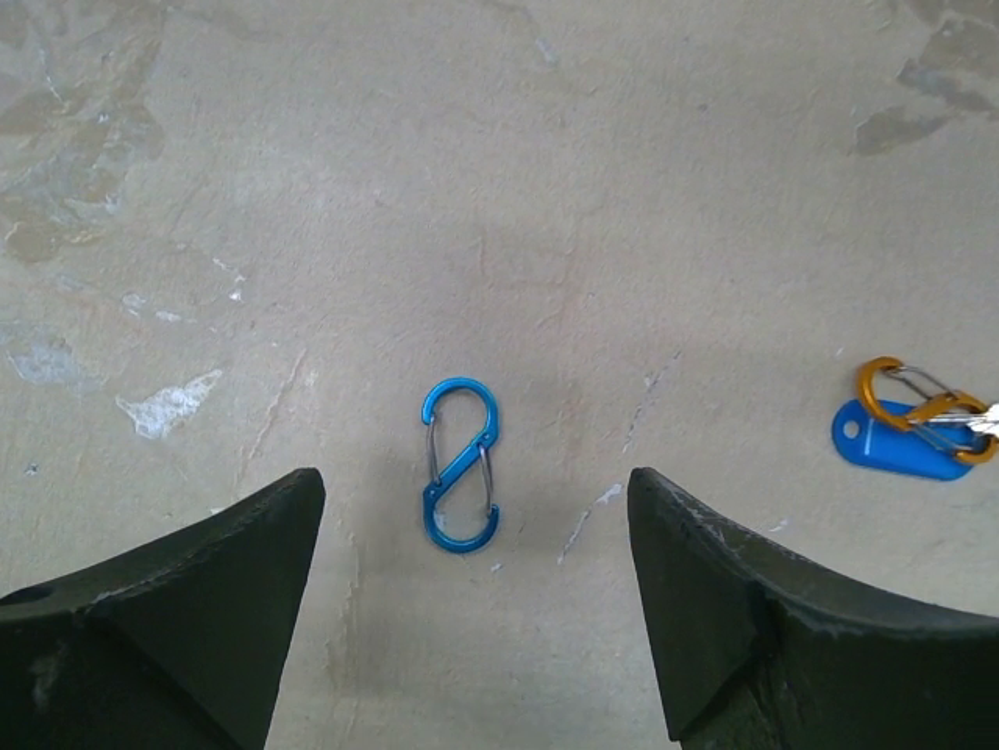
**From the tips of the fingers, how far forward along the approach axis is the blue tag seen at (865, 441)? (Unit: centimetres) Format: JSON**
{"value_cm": 3.3}

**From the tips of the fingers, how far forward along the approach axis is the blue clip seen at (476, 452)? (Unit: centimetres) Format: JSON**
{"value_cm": 2.6}

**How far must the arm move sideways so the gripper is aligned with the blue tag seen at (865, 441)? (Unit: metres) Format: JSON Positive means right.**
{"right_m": 0.122}

